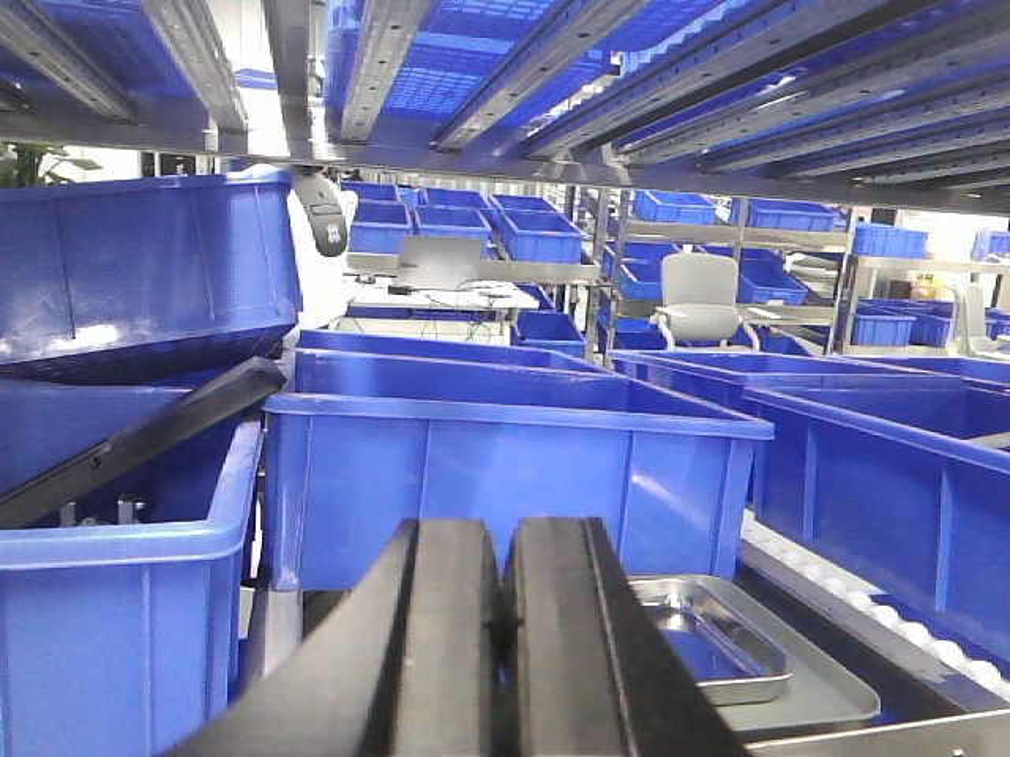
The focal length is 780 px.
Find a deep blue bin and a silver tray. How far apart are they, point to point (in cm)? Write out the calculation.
Deep blue bin: at (134, 283), depth ≈ 79.1 cm
Silver tray: at (737, 666), depth ≈ 61.7 cm
Offset across the image ≈ 63.4 cm
Depth offset = 79.1 - 61.7 = 17.4 cm
Total distance = sqrt(offset across the image^2 + depth offset^2) = sqrt(63.4^2 + 17.4^2) = 65.7 cm
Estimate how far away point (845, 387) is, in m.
1.118
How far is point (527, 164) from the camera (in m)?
1.284
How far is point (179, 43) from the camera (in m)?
0.671
